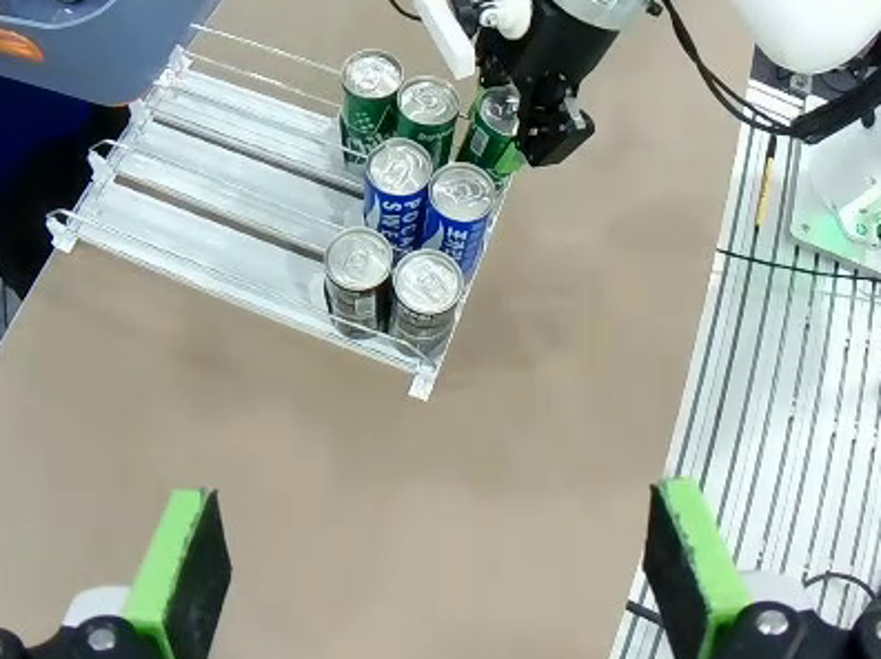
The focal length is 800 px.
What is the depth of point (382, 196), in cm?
60.4
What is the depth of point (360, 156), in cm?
72.6
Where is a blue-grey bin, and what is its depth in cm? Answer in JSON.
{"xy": [103, 45], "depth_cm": 45.2}
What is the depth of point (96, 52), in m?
0.46
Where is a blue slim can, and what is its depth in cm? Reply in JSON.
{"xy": [462, 189], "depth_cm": 60.3}
